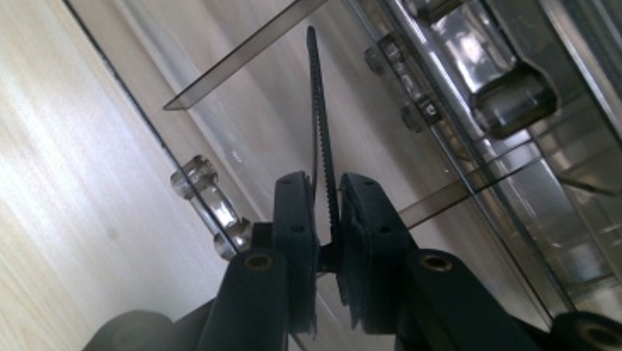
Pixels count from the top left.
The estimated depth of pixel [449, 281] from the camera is 3 inches.
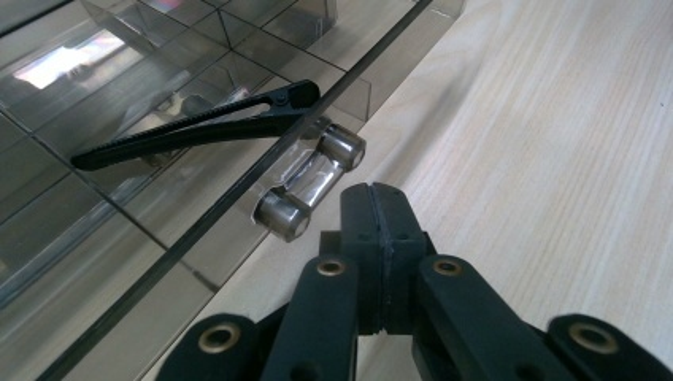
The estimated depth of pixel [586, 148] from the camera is 6 inches.
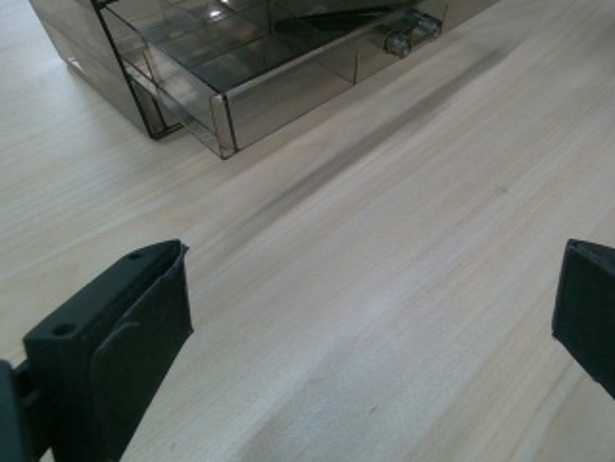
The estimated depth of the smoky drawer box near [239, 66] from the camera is 9 inches.
